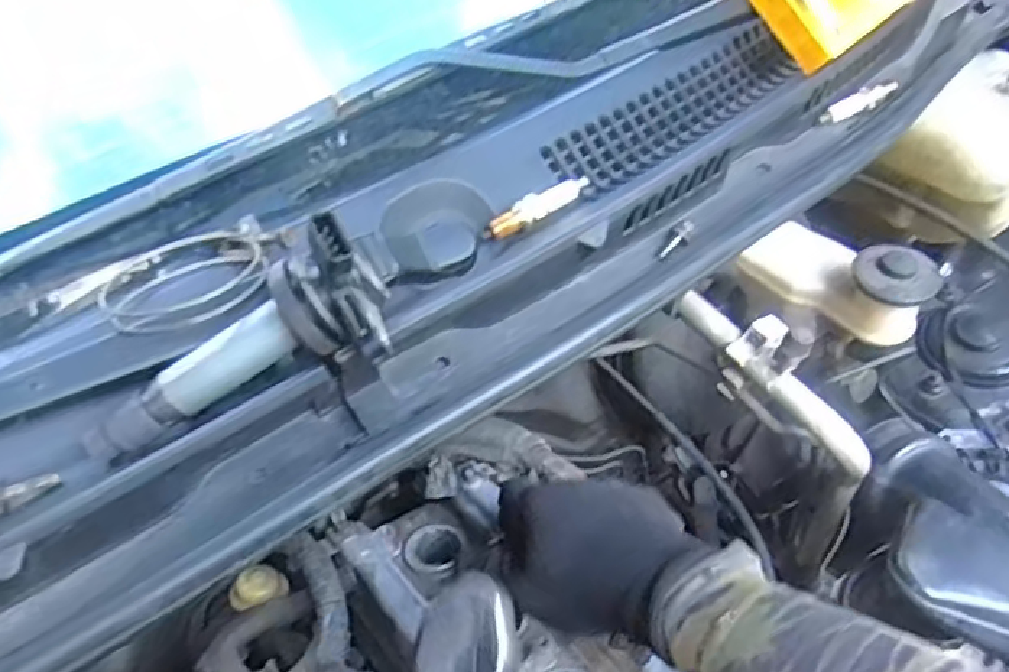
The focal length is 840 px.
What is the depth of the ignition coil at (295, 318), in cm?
36.8
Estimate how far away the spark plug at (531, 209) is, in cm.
46.4
